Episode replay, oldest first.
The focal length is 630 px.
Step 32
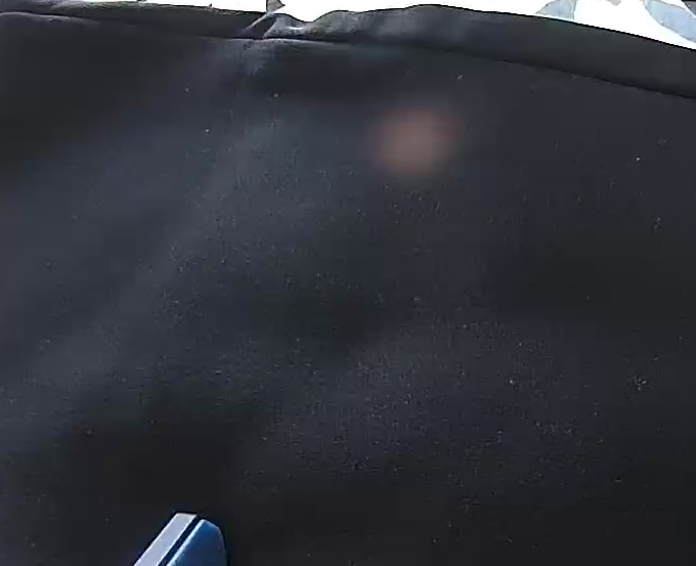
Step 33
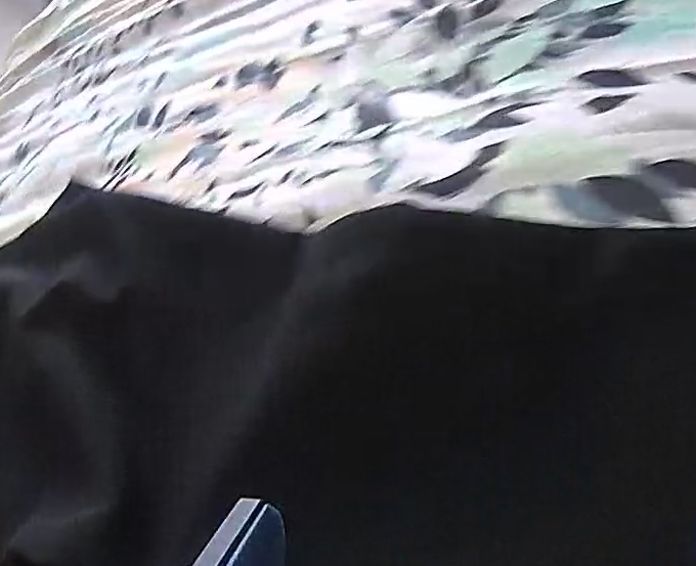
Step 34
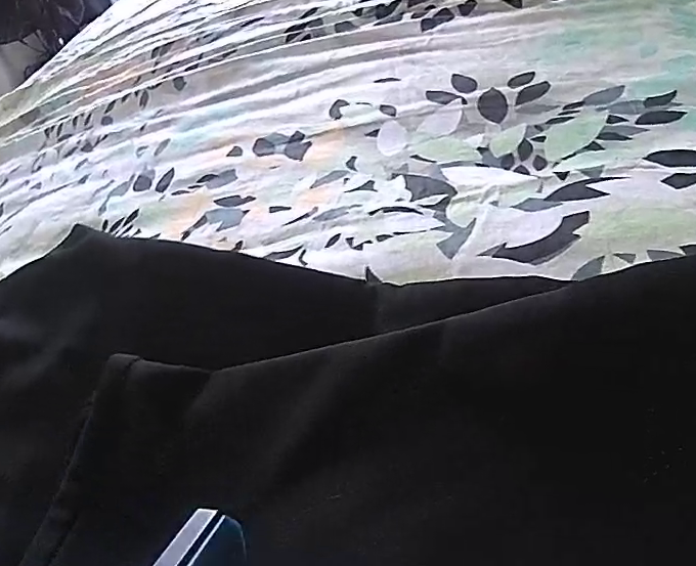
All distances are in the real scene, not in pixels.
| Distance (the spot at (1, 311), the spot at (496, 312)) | 0.306 meters |
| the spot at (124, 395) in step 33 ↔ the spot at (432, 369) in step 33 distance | 0.161 meters |
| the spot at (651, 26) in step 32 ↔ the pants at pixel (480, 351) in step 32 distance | 0.119 meters |
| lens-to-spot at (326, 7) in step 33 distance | 0.475 meters |
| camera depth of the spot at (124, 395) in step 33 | 0.298 meters |
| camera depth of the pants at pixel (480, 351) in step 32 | 0.115 meters |
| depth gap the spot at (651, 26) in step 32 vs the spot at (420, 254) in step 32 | 0.032 meters |
